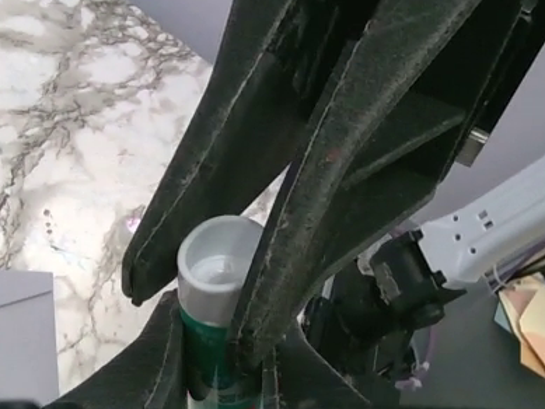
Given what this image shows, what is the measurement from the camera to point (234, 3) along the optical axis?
0.345 ft

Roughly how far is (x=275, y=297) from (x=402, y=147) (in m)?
0.046

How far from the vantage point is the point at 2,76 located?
1.795 feet

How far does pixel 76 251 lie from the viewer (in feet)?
1.575

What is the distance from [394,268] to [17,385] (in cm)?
35.1

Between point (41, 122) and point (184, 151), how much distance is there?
1.615ft

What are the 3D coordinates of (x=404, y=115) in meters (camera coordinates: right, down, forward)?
(0.029, -0.020, 0.124)

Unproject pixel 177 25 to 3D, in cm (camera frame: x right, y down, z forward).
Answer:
(-13.4, -25.0, 78.3)

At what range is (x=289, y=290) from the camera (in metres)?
0.100

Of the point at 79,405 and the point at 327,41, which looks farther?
the point at 327,41

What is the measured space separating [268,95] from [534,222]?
0.429 metres

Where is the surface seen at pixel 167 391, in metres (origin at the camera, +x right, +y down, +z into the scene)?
(-0.016, 0.029, 0.082)

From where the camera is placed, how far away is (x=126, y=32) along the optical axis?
0.709 m

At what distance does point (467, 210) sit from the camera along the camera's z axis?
51.2 cm

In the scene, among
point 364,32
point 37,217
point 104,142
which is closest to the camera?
point 364,32

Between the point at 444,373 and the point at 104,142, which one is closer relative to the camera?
the point at 104,142

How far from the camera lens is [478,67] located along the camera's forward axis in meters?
0.121

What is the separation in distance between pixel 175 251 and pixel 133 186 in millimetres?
476

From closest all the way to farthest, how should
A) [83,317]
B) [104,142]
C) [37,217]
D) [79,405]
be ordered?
1. [79,405]
2. [83,317]
3. [37,217]
4. [104,142]

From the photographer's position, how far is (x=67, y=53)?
0.622 meters

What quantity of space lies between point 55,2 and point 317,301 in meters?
0.472

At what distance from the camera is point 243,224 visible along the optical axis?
10.9 centimetres

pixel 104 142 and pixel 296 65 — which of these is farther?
pixel 104 142
